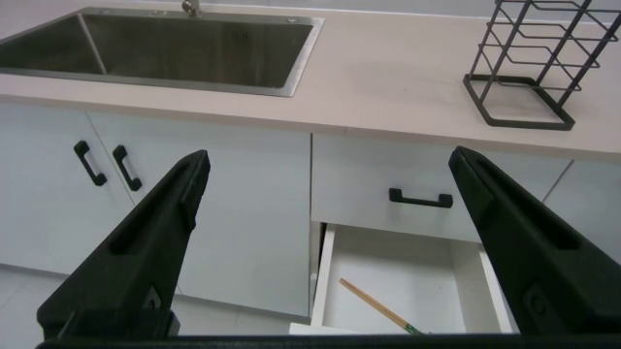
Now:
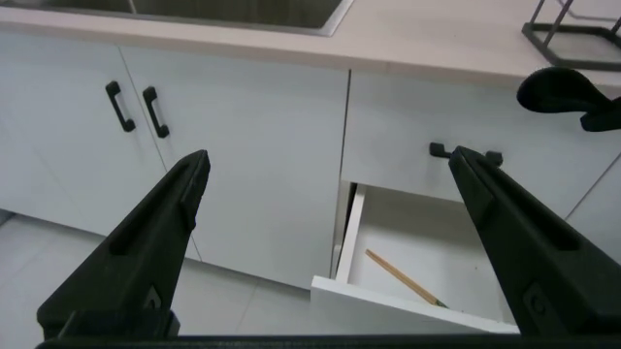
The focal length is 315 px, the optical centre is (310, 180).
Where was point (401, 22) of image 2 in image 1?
[357, 73]
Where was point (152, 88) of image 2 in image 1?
[122, 147]
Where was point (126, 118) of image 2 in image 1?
[97, 173]
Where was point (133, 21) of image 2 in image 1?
[98, 85]
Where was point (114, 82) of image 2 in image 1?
[83, 142]
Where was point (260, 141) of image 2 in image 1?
[232, 190]
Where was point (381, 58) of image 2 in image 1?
[339, 123]
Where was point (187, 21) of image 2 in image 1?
[153, 83]
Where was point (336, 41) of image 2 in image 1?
[297, 102]
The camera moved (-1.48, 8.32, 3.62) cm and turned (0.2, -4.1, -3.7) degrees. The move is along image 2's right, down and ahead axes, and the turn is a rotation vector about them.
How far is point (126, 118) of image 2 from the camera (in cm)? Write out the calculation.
In image 1: (97, 173)
Lens distortion: small
Without the rotation = (97, 173) rotated by (-0.2, 4.1, 3.7) degrees = (129, 162)
Disparity in y = 162 - 118 = 44 px
Pixels from centre = 162 - 180 = -18 px
Depth = (focal length * move down - pixels from centre * move ahead) / disparity = (315 * 8.32 - (-18) * 3.62) / 44 = (2620.8 - (-65.16)) / 44 = 2685.96 / 44 = 61.0 cm
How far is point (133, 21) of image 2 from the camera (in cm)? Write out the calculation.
In image 1: (98, 85)
Lens distortion: small
Without the rotation = (98, 85) rotated by (-0.2, 4.1, 3.7) degrees = (136, 78)
Disparity in y = 78 - 21 = 57 px
Pixels from centre = 78 - 180 = -102 px
Depth = (focal length * move down - pixels from centre * move ahead) / disparity = (315 * 8.32 - (-102) * 3.62) / 57 = (2620.8 - (-369.24)) / 57 = 2990.04 / 57 = 52.5 cm
